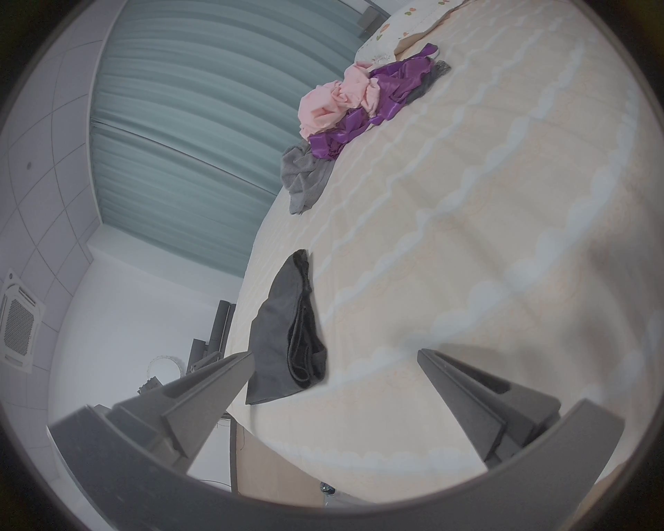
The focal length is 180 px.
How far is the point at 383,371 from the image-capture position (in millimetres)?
121

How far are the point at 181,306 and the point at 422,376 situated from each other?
313.4 centimetres

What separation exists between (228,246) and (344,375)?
96.45 inches

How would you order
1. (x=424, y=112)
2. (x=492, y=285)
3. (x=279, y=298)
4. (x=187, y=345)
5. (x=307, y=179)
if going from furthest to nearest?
(x=187, y=345) > (x=307, y=179) > (x=279, y=298) > (x=424, y=112) > (x=492, y=285)

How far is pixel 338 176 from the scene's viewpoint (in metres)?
0.343

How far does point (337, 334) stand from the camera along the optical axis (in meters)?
0.182

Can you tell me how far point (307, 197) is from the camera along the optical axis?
38.9cm

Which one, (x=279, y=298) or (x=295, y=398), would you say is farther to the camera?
(x=279, y=298)

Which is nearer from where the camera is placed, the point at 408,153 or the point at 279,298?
the point at 408,153

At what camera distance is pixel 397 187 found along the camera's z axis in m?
0.177

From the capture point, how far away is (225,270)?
8.274 feet

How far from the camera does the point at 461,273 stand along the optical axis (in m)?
0.099

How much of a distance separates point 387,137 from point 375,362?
11.58 inches

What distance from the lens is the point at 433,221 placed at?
0.129 m

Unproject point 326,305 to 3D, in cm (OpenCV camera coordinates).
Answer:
(-0.6, 4.8, 21.8)

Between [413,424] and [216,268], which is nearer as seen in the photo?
[413,424]

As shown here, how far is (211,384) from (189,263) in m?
3.019

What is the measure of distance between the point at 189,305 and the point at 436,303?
3.111 metres

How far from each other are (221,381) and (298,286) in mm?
210

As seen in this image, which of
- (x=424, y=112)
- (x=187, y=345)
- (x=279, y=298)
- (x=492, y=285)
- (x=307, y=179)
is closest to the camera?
(x=492, y=285)

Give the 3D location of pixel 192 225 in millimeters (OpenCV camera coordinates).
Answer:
(-1701, -492, 1827)

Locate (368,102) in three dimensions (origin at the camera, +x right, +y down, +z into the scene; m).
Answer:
(0.069, -0.307, 0.261)

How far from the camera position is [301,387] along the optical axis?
6.65 inches
